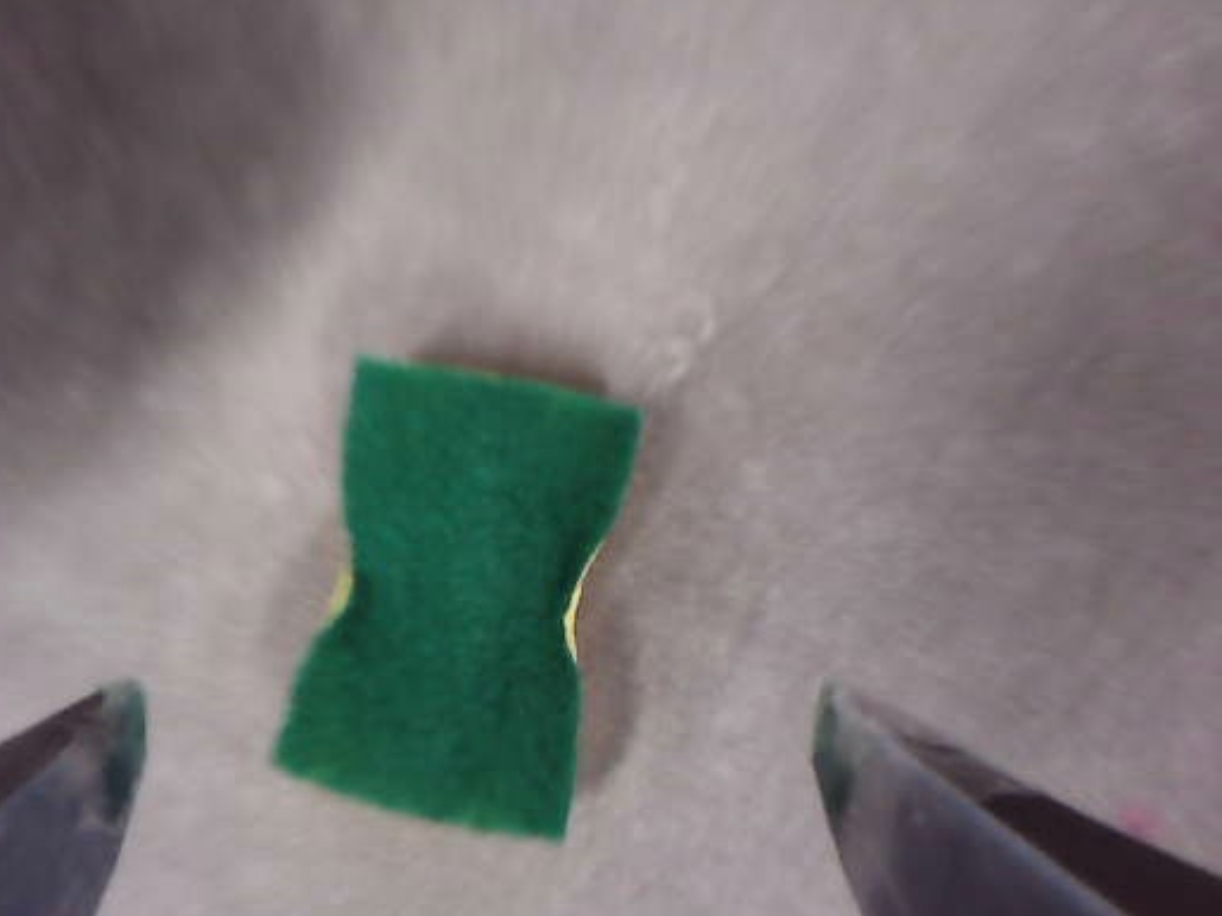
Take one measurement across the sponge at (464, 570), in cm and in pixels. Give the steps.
Physical span ≈ 9.9 cm
Edge pixels: (416, 813), (503, 377)
Span in the image = sqrt((503 - 416)^2 + (813 - 377)^2) = 445 px
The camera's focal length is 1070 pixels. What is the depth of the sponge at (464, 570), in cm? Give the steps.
Distance = focal length * physical span / span in the image = 1070 * 9.9 / 445 = 23.8 cm
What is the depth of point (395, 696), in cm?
23.9
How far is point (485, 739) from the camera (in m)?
0.237
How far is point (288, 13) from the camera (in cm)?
29.3
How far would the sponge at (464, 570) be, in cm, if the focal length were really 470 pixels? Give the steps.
Distance = focal length * physical span / span in the image = 470 * 9.9 / 445 = 10.5 cm
